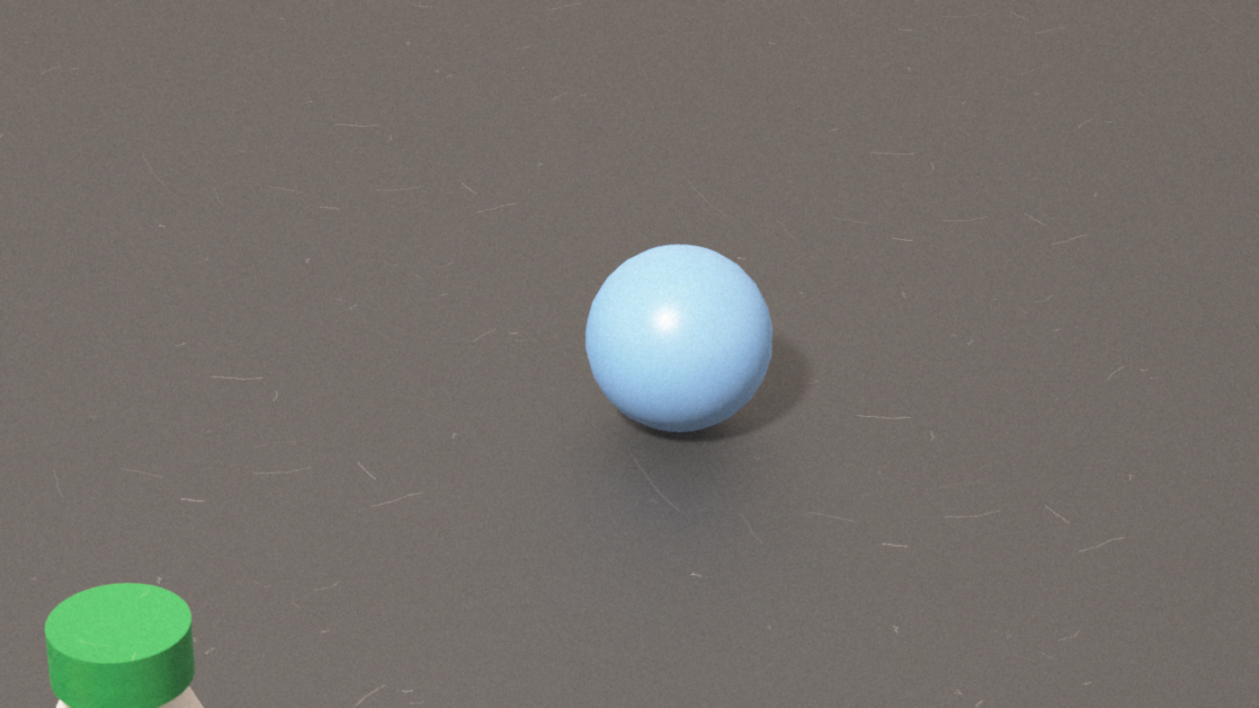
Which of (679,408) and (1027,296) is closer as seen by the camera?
(679,408)

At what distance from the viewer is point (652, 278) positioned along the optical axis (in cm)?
95.1

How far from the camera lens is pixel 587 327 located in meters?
0.97

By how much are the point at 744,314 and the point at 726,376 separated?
2.2 centimetres

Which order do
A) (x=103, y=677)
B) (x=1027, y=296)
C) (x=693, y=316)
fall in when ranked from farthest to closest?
1. (x=1027, y=296)
2. (x=693, y=316)
3. (x=103, y=677)

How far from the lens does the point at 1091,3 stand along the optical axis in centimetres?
137.6

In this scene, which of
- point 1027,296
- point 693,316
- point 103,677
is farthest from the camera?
point 1027,296

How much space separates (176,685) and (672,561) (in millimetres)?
356

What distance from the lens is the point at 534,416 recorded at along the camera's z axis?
3.254 feet

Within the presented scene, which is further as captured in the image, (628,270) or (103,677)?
(628,270)

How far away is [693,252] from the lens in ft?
3.16

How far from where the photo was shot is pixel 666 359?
94.3 centimetres

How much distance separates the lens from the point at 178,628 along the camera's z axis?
567 mm

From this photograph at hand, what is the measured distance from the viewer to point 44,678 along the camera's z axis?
0.84 meters

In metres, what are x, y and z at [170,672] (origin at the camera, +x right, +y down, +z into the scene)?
(-0.095, 0.066, 0.563)

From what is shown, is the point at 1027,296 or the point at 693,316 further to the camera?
the point at 1027,296

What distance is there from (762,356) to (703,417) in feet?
0.10

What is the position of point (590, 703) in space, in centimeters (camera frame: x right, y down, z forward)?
(-1.2, 10.7, 83.4)

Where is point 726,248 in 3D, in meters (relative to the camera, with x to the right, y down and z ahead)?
(0.040, -0.043, 1.118)

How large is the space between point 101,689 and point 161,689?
1.2cm

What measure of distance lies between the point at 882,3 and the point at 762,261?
1.005 ft

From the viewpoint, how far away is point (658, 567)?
90.3 centimetres

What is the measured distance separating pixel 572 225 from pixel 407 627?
30.4 centimetres
